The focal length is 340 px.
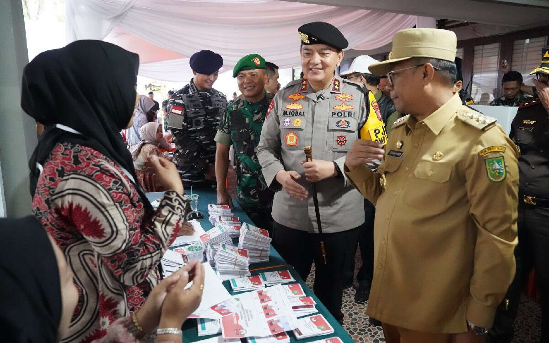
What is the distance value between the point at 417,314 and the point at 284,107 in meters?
1.26

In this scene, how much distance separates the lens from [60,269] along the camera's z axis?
681 mm

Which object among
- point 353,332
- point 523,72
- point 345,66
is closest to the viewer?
point 353,332

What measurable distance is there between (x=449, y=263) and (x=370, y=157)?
1.62ft

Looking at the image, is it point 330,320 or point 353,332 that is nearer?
point 330,320

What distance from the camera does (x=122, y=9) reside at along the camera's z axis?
314cm

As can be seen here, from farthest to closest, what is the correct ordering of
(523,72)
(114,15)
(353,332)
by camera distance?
1. (523,72)
2. (114,15)
3. (353,332)

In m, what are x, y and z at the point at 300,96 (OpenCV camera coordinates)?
(0.15, -0.44, 2.00)

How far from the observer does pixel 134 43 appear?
462 cm

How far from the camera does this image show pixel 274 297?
1.44 metres

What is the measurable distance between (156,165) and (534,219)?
2.40 meters

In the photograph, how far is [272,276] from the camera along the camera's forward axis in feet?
5.36

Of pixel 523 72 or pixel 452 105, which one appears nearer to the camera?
pixel 452 105

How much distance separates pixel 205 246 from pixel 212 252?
0.15 m

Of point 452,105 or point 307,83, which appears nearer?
point 452,105

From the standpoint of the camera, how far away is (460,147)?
4.09 feet

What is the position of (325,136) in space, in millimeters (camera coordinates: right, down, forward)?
(284, -199, 1919)

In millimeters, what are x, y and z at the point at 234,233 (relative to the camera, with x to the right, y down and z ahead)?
(-242, 371, 2064)

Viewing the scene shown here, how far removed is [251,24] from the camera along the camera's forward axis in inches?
157

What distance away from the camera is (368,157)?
1.43 metres

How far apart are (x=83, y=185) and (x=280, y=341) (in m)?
0.81

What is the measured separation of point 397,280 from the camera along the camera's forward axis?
4.60ft

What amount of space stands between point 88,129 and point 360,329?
7.77ft
